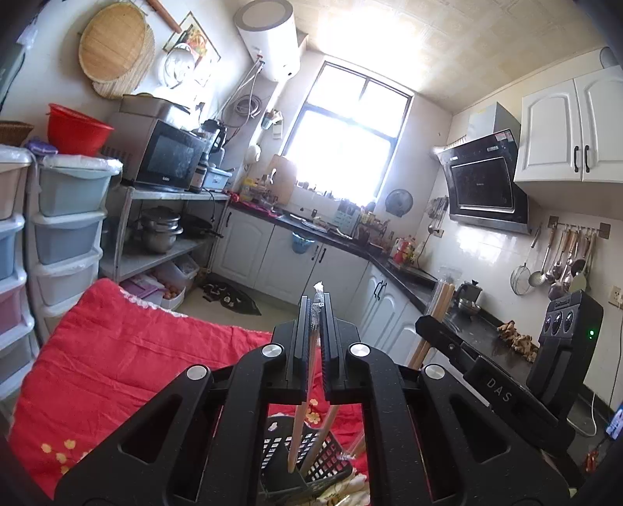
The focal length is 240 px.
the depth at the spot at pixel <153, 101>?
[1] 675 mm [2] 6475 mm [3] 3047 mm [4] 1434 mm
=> [1] 675 mm
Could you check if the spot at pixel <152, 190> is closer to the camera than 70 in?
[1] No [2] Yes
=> [2] Yes
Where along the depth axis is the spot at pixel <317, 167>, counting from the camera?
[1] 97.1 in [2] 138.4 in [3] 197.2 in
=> [1] 97.1 in
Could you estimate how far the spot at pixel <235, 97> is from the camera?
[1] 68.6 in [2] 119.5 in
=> [1] 68.6 in
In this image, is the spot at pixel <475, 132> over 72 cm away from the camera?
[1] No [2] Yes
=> [2] Yes
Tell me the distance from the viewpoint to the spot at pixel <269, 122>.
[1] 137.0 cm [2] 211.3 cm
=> [2] 211.3 cm
